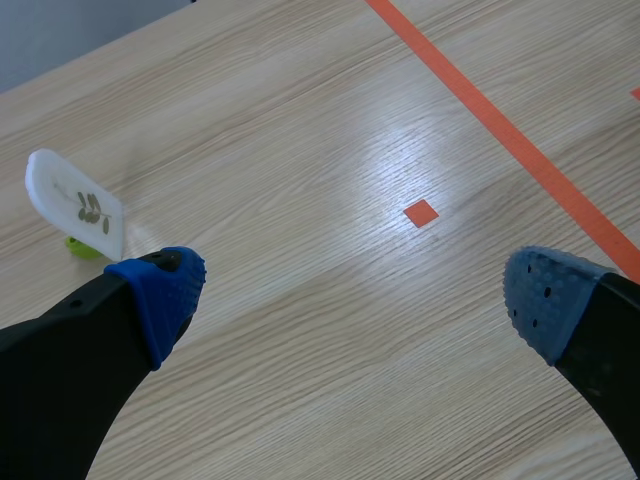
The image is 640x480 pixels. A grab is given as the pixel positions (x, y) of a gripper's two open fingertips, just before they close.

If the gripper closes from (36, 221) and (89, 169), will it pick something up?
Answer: Yes

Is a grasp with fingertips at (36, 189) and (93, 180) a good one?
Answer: Yes

